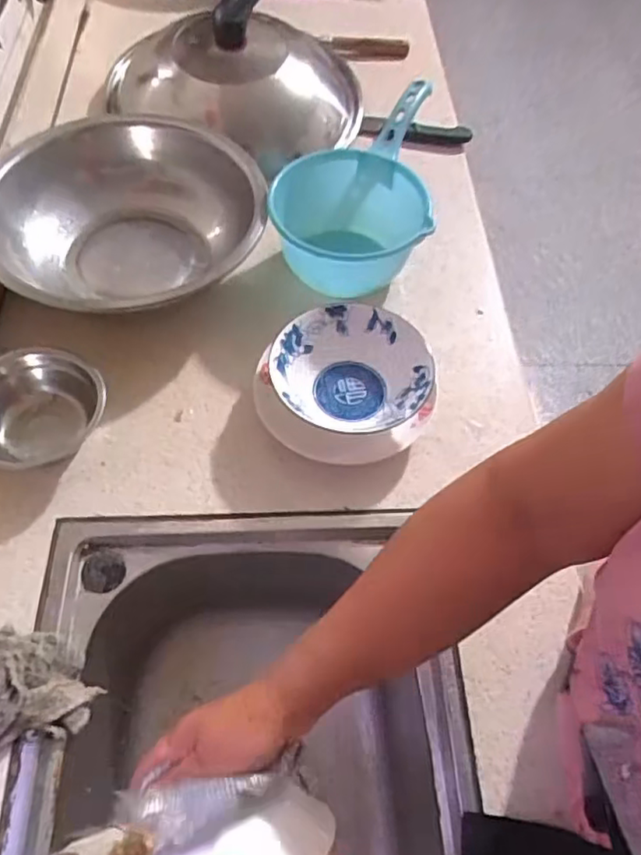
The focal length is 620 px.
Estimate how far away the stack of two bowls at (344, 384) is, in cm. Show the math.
Edge pixels: (252, 387), (437, 387)
Physical size ≈ 18.9 cm
Size in pixels = 437 - 252 = 185 px
Depth = focal length × physical size / size in pixels = 620 × 18.9 / 185 = 63.3 cm
